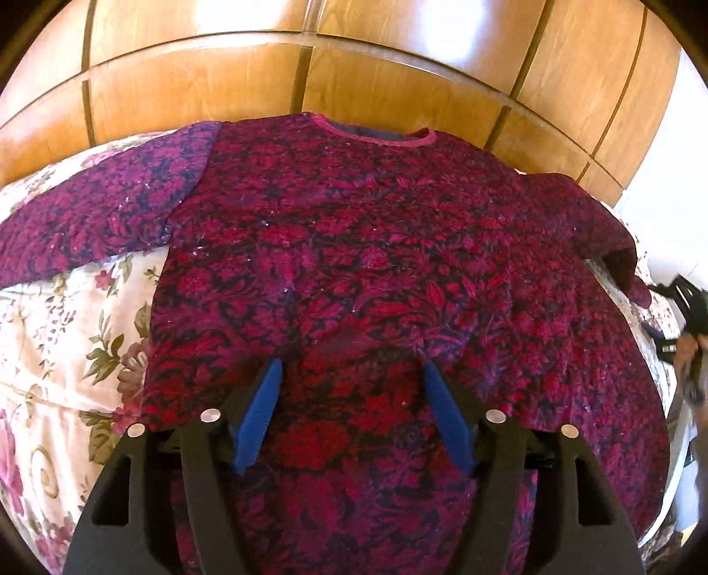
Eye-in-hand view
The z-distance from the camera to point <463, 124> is 46.2 centimeters.
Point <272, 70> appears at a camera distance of 28.8 centimeters.
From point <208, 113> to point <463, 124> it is 49.0 centimeters.
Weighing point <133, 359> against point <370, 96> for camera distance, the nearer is point <133, 359>.
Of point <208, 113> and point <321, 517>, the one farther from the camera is point <208, 113>.
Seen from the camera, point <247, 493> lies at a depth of 7.3 centimeters.
